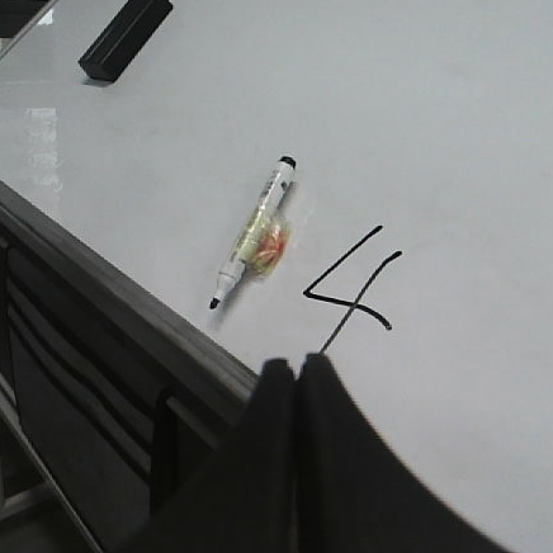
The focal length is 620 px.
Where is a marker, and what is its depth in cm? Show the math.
Position in the image: (278, 184)
Edges: (213, 308), (291, 159)
Size in the image = sqrt((291 - 213)^2 + (308 - 159)^2) = 168 px
Physical size: about 12.7 cm
Distance from the camera = focal length * physical size / size in the image = 620 * 12.7 / 168 = 46.9 cm
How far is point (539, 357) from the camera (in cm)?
33.0
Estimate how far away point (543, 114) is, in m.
0.413
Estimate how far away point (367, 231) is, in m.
0.427
